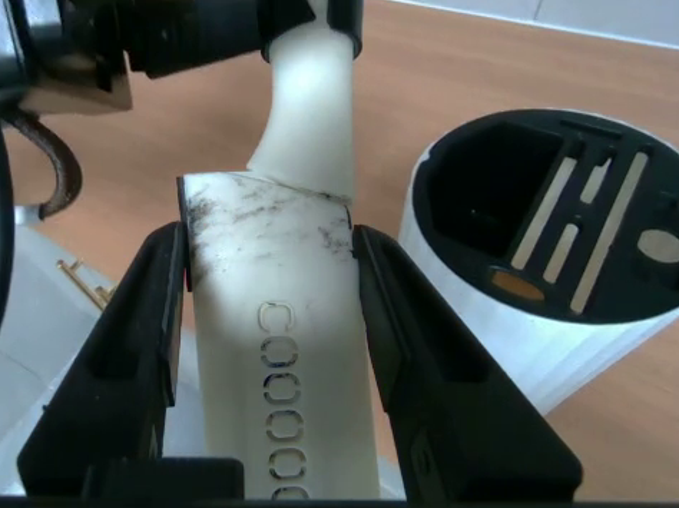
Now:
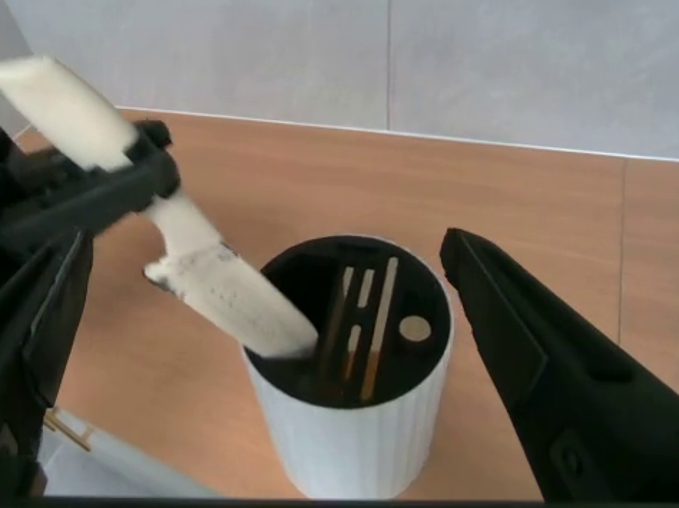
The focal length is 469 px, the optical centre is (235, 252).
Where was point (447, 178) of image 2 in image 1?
[606, 86]
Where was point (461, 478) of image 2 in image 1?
[595, 429]
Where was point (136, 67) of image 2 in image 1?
out of view
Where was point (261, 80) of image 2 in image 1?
out of view
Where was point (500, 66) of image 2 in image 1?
out of view
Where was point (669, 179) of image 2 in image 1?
out of view
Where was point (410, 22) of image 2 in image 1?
out of view
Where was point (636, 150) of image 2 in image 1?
out of view
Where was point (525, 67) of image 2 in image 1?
out of view
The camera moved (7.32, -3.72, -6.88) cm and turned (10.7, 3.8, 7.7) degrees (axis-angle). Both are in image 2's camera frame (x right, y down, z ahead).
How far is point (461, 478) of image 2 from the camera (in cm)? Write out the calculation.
In image 1: (595, 429)
Lens distortion: small
Without the rotation = (595, 429) rotated by (-10.7, -3.8, -7.7) degrees = (601, 474)
Parallax in x = 601 − 461 = 140 px
Pixels from centre = 601 − 235 = 366 px
Depth = (focal length × move right − pixels from centre × move ahead) / parallax = (469 × 7.32 − 366 × (-6.88)) / 140 = (3433.08 − (-2518.08)) / 140 = 5951.16 / 140 = 42.5 cm
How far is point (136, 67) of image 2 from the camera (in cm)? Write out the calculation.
In image 1: out of view, so can't triangulate
Depth ≈ 92.3 cm
